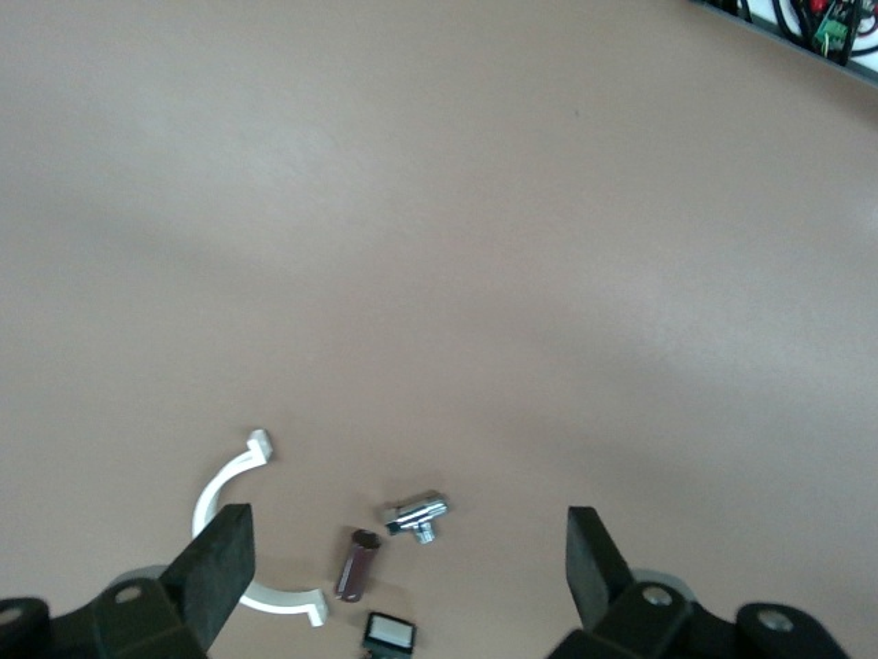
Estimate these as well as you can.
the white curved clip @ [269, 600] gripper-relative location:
Left: 159 mm, down: 225 mm, forward: 330 mm
